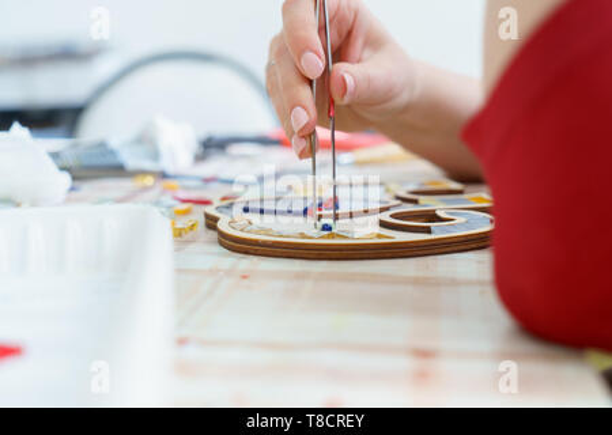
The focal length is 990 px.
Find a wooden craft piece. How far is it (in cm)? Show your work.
Position in the image: (355, 226)
Edge pixels: (208, 226), (491, 226)
Apparent size = 491 - 208 = 283 px
Physical size ≈ 21.0 cm
Depth = focal length * physical size / apparent size = 990 * 21.0 / 283 = 73.5 cm
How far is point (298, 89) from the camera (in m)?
0.804
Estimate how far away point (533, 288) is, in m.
0.537
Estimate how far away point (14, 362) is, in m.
0.546
